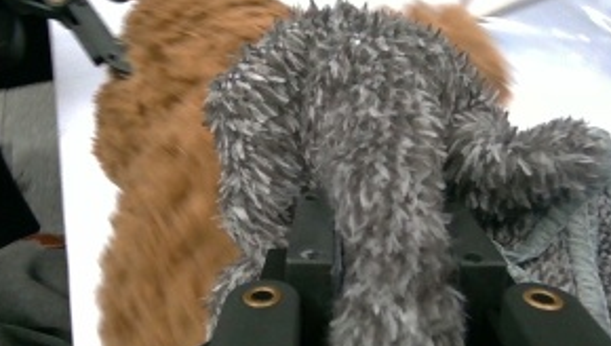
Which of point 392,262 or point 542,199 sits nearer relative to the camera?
point 392,262

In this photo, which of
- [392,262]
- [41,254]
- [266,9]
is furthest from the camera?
[41,254]

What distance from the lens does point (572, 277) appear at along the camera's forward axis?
3.83 inches

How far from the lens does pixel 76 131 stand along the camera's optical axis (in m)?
0.344

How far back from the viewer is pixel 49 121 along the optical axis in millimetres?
1514

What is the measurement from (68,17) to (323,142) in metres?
0.166

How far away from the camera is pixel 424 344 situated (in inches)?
2.54

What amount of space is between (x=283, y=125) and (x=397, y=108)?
0.028 meters

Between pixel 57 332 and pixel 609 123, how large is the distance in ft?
1.342

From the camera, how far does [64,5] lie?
207mm

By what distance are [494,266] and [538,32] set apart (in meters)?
0.326

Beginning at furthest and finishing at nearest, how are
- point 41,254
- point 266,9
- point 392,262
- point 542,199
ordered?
point 41,254 > point 266,9 > point 542,199 > point 392,262

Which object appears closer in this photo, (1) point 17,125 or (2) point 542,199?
(2) point 542,199

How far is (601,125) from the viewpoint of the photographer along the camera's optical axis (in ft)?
0.890

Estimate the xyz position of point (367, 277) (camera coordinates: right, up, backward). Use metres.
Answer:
(0.010, -0.017, -0.073)

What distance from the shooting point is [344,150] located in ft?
0.297

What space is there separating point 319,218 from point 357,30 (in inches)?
2.32

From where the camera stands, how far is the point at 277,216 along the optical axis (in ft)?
0.325

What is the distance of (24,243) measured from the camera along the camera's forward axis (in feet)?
1.286

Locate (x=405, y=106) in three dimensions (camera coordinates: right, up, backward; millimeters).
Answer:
(20, 13, -91)

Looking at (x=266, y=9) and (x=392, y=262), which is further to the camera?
(x=266, y=9)

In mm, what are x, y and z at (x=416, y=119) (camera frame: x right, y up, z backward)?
(22, 10, -89)
